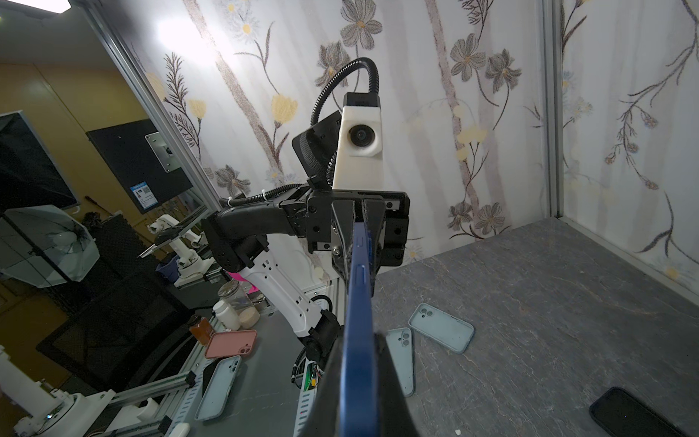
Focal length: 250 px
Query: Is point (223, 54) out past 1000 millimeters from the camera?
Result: No.
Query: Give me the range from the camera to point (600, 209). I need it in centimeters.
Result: Approx. 65.8 centimeters.
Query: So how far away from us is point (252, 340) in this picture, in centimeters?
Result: Approx. 80.9 centimeters.
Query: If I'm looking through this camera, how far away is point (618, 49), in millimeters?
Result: Approx. 486 millimeters.
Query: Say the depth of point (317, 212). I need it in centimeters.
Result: Approx. 24.3 centimeters.
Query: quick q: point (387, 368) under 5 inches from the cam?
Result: Yes.
